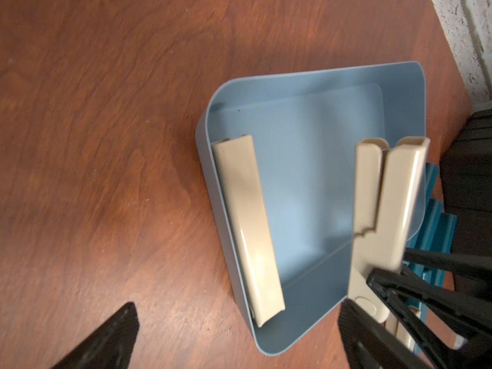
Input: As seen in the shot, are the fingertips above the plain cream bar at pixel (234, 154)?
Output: No.
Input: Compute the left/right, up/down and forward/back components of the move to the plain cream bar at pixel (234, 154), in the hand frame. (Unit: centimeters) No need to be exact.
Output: 0 cm to the left, 5 cm up and 6 cm forward.
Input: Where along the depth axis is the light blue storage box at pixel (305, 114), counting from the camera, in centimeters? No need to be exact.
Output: 20 cm.
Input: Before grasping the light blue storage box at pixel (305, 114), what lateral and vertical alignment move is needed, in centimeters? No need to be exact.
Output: Approximately 6 cm to the right and 6 cm up.
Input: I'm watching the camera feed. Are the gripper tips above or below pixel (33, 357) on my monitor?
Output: In the picture, the gripper tips are above pixel (33, 357).
